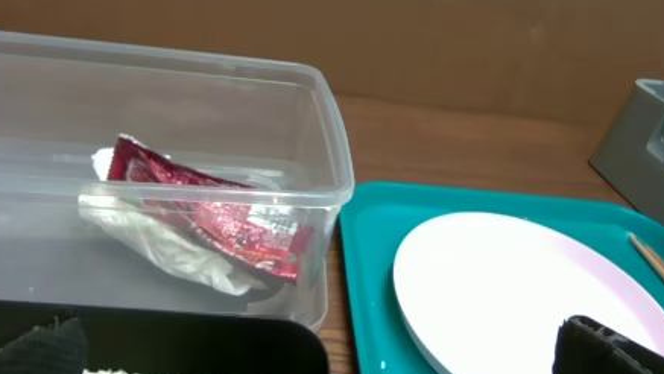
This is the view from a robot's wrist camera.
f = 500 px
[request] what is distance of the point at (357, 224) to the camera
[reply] ~40.4cm.
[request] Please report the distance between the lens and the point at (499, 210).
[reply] ~44.8cm.
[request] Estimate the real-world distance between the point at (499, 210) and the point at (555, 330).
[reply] ~13.6cm.
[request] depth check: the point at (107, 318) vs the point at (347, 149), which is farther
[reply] The point at (347, 149).
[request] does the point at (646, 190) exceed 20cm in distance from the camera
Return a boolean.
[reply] True
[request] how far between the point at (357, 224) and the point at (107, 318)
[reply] ~21.2cm.
